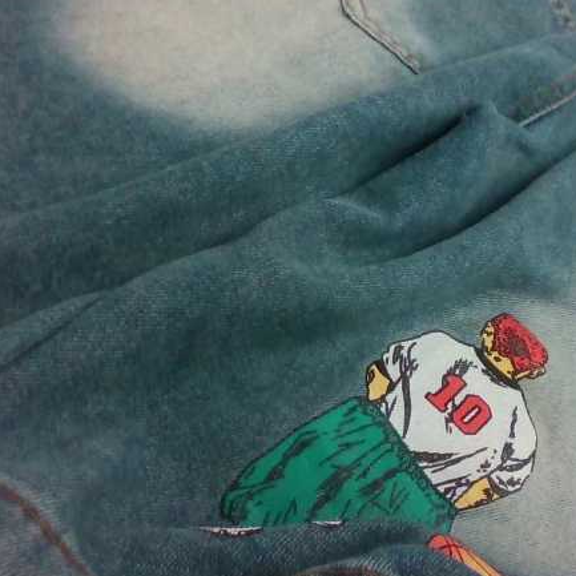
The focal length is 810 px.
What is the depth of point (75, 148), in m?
0.25
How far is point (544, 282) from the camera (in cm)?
29.8
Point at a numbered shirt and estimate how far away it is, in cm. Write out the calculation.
Position in the image: (463, 422)
Opposite edges: (409, 341), (512, 490)
Span in the image = √((512 - 409)² + (490 - 341)²) = 181 px
Real span ≈ 5.6 cm
Depth = focal length × real span / span in the image = 810 × 5.6 / 181 = 25.1 cm
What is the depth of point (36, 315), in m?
0.20
